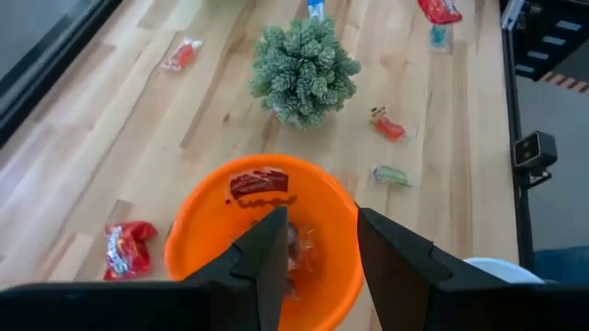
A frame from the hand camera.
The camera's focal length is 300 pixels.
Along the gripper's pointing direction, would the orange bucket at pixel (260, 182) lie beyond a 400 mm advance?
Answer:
no
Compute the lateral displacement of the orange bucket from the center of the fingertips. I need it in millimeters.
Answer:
left by 49
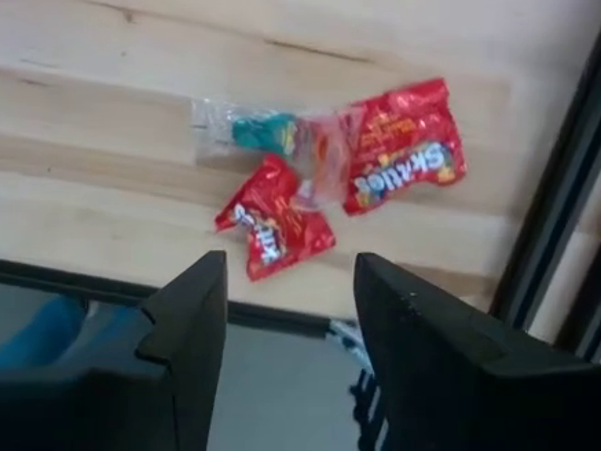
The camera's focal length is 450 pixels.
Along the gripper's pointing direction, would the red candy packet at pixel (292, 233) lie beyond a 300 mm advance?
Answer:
no
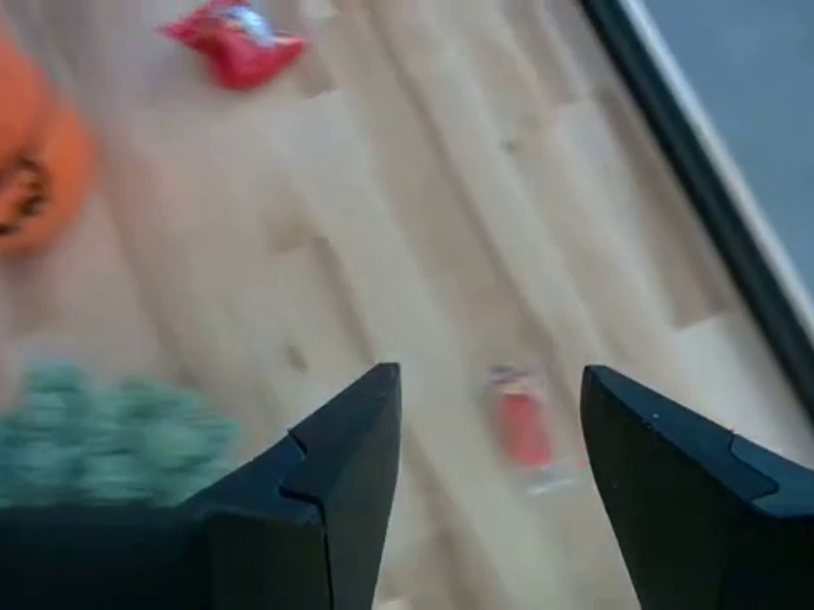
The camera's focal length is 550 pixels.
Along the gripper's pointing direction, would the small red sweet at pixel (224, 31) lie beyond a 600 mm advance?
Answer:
no
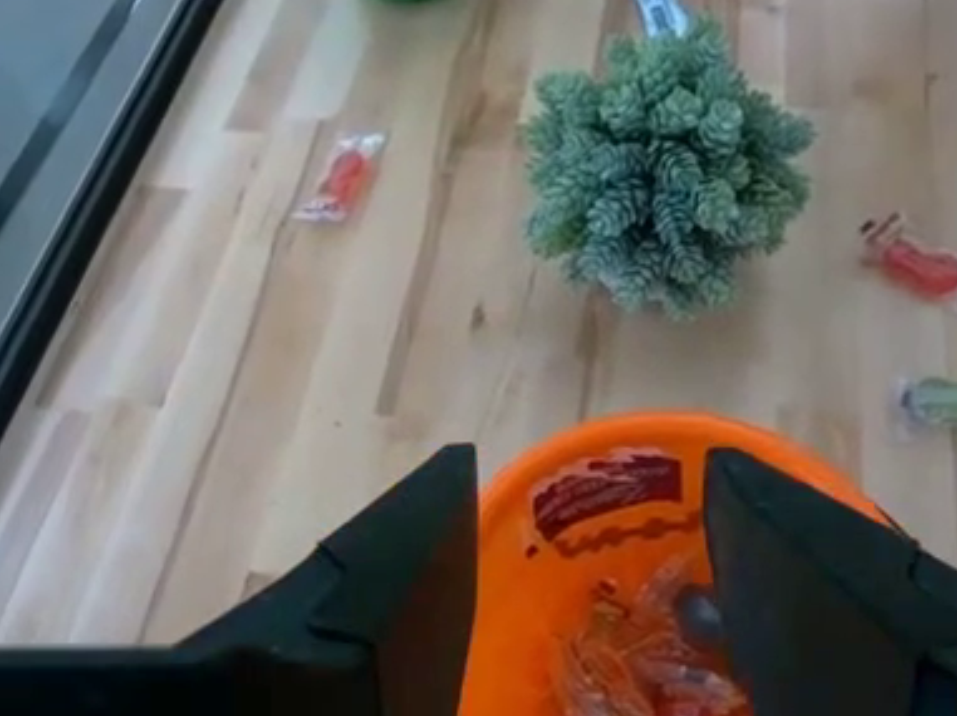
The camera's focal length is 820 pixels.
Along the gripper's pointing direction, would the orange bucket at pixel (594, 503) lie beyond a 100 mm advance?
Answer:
yes
